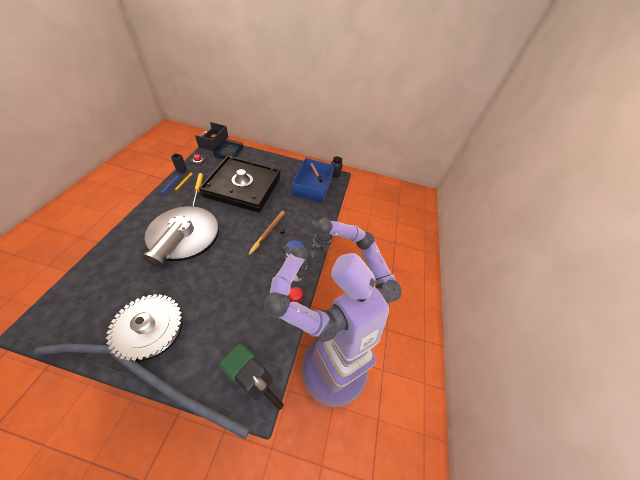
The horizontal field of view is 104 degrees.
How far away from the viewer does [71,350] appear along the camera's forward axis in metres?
0.992

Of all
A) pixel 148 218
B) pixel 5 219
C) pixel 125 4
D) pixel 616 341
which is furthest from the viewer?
pixel 125 4

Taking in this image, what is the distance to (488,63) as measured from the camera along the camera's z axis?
2.113 m

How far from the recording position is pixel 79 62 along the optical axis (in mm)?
2285

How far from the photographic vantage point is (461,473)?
139.7 cm

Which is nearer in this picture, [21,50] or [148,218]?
[148,218]

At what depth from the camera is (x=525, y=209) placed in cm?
147.8

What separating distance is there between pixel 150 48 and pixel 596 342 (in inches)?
164.76

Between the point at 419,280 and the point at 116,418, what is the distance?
2.349 m

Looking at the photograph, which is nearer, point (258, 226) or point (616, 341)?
point (616, 341)

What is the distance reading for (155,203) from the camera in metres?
1.557

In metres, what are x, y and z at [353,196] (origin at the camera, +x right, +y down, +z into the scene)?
(0.383, -0.497, 2.877)

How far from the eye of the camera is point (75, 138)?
2421 millimetres

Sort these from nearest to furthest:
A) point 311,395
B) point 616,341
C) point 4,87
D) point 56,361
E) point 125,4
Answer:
point 616,341, point 56,361, point 311,395, point 4,87, point 125,4

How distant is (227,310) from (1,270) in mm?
2109

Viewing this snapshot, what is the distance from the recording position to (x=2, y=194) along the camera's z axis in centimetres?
202.4

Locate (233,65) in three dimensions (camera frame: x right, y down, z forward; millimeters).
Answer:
(-911, -1838, 2650)

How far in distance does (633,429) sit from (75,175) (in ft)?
13.123

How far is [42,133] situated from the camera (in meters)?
2.165

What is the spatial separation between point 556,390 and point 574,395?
0.243ft

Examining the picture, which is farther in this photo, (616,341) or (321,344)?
(321,344)

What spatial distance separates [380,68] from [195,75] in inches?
80.51

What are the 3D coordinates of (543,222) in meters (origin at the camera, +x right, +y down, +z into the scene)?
(1.171, -0.092, 1.319)
